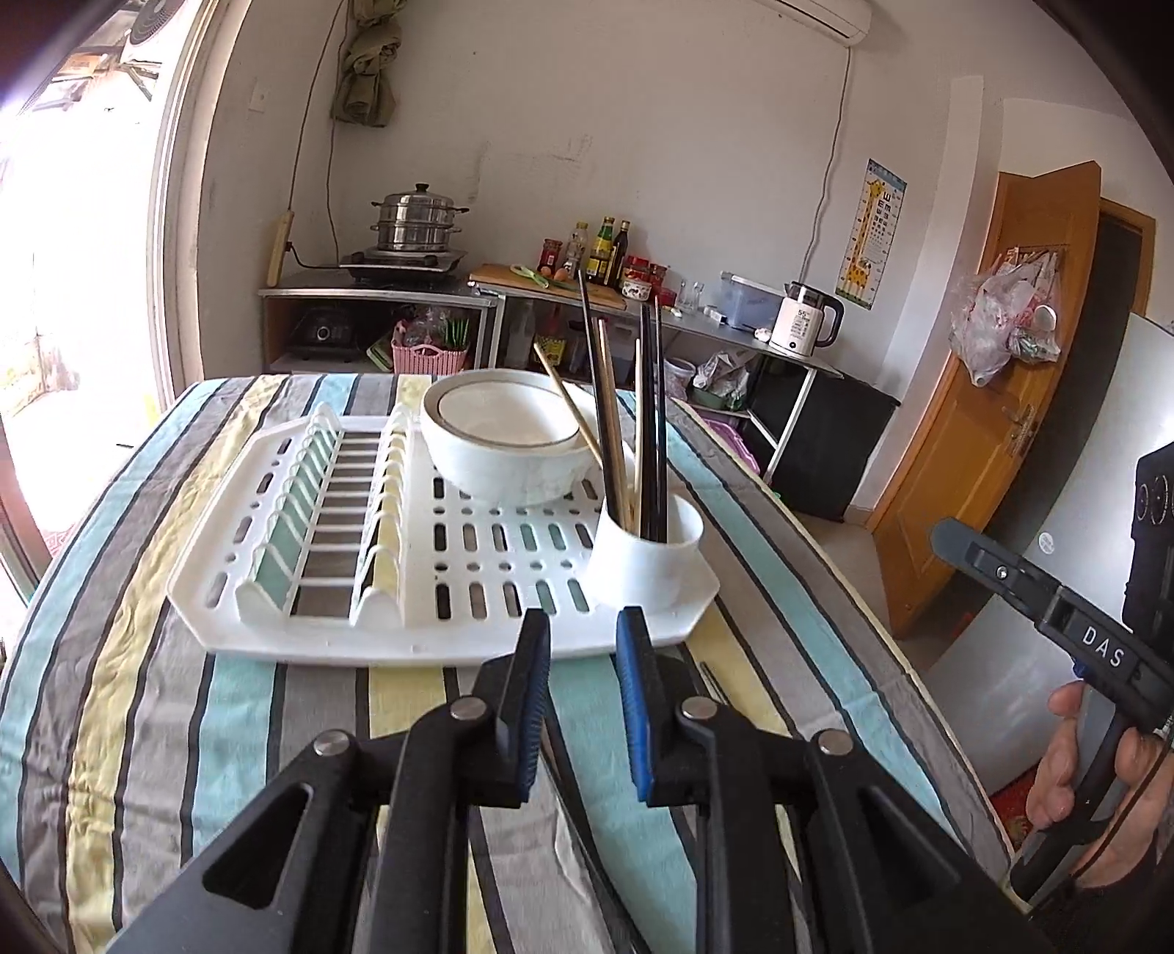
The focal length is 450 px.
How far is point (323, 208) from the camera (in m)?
1.11
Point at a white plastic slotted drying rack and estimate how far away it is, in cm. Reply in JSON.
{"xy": [332, 548], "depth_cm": 28.3}
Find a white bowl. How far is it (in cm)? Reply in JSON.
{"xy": [499, 459], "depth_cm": 30.1}
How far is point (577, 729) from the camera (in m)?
0.23
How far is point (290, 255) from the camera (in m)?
1.03
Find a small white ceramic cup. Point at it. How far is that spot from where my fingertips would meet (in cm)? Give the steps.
Where the fingertips would meet: at (579, 622), depth ≈ 13.1 cm
Small white ceramic cup: at (629, 571), depth ≈ 27.6 cm
Ahead = object depth − fingertip depth = 27.6 − 13.1 = 14.5 cm
Right of the fingertips ≈ 3.1 cm
Down from the fingertips ≈ 0.7 cm
Total distance = √(ahead² + right² + down²) = √(14.5² + 3.1² + 0.7²) = 14.8 cm
